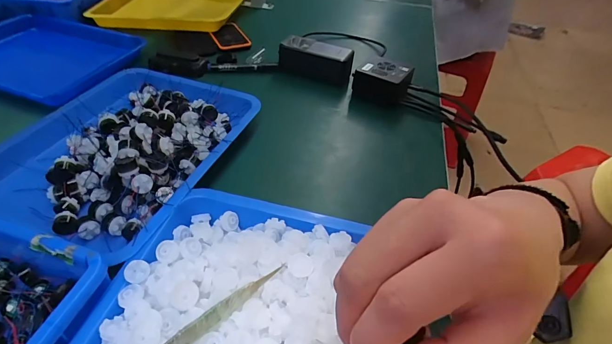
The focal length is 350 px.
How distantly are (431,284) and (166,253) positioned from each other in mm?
250

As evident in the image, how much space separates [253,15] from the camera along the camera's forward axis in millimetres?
883

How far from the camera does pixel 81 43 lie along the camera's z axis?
26.02 inches

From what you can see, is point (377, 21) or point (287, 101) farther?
point (377, 21)

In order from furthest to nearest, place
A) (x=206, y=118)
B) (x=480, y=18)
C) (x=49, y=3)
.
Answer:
(x=480, y=18), (x=49, y=3), (x=206, y=118)

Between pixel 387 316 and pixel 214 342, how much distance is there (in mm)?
173

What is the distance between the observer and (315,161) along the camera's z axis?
1.522 ft

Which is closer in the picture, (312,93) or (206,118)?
(206,118)

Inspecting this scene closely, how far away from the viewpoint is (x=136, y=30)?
71.1 centimetres

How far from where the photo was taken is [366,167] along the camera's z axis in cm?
46.9

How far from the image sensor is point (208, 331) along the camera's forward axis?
24.3 centimetres

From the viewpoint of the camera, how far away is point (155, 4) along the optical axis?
88.9 centimetres

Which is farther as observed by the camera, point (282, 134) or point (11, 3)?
point (11, 3)

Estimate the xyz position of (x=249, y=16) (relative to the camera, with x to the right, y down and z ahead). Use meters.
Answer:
(-0.145, -0.398, 0.883)

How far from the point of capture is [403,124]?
21.60 inches

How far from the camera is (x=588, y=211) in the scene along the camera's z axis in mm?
276

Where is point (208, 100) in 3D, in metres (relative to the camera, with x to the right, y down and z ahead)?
(-0.146, -0.107, 0.509)

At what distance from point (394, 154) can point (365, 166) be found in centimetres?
5.2

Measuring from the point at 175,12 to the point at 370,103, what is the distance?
25.29 inches

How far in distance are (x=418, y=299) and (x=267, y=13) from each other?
0.899 metres

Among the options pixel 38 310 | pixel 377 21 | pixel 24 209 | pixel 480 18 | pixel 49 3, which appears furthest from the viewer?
pixel 480 18

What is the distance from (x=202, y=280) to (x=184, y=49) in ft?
1.627

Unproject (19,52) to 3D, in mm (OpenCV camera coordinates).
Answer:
(-600, -250, 680)
